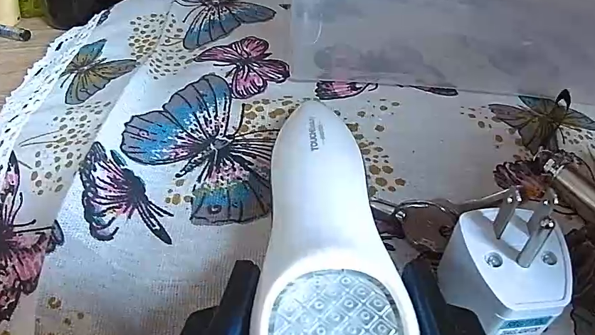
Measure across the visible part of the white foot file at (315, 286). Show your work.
True size ≈ 3.3 cm
Endpoints: (258, 286), (403, 286)
Apparent size = 403 − 258 = 145 px
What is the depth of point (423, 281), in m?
0.100
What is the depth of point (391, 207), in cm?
16.8
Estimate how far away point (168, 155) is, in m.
0.173
